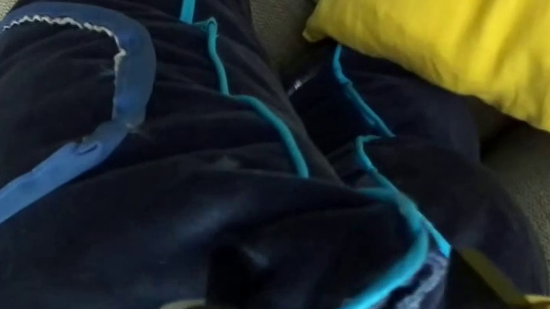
(1) i need the depth for the pillow at (529, 22)
A rough figure will do. Tell me briefly.
Solution: The depth is 0.31 metres.
(2) From the camera, how far is the spot at (523, 268)? A rough figure will do. Tell me briefly.
Solution: Close to 0.30 metres.
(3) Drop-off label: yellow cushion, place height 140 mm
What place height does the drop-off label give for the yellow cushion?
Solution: The label gives a place height of 140 mm.
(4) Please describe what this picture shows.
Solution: A close view of dark navy fabric with bright blue cord-like trim and a blue strip across it, next to something soft and yellow.
(5) How far into the scene is the spot at (308, 303), counting from the camera? A rough figure will do. Tell me briefly.
Solution: I'd estimate 0.15 metres.
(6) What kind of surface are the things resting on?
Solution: They seem to be on a greyish-brown upholstered surface, like a sofa.
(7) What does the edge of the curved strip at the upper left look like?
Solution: Its inner edge has a pale, ruffled line along it.
